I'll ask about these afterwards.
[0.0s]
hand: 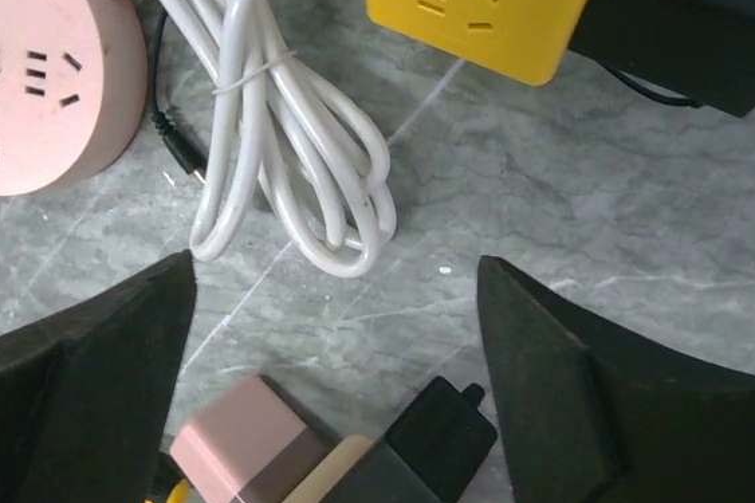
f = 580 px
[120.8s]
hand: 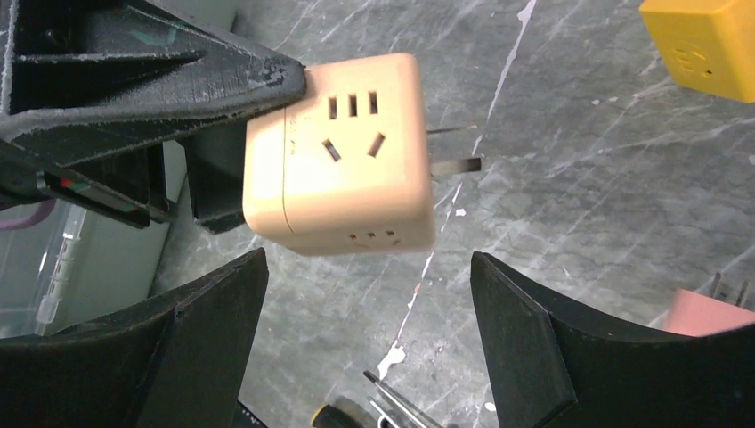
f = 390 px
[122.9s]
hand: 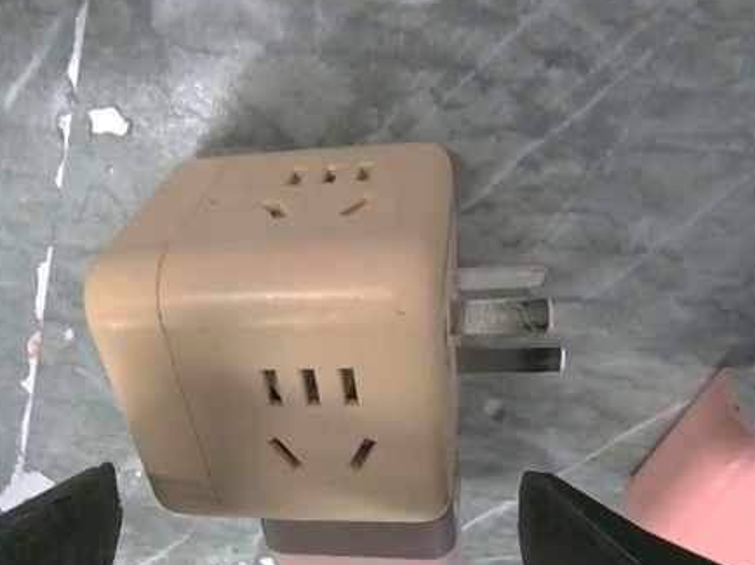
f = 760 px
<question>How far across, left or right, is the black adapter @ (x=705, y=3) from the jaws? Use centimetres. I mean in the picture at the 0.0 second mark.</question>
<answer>The lateral offset of the black adapter @ (x=705, y=3) from the gripper fingertips is 7.9 cm to the right.</answer>
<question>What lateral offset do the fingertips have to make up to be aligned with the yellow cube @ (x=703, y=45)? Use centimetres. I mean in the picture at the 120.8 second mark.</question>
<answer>With respect to the gripper tips, the lateral displacement of the yellow cube @ (x=703, y=45) is 16.9 cm to the right.</answer>
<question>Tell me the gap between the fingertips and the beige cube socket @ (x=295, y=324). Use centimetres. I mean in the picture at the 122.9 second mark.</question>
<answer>Measured at the fingertips, my distance to the beige cube socket @ (x=295, y=324) is 4.6 cm.</answer>
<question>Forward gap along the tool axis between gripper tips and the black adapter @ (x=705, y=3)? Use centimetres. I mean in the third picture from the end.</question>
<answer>Looking down the gripper's axis, the fingertips are behind the black adapter @ (x=705, y=3) by 2.8 cm.</answer>
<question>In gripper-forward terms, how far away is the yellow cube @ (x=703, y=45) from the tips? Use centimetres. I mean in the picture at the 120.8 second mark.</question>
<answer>The approach depth from the fingertips to the yellow cube @ (x=703, y=45) is about 11.0 cm.</answer>
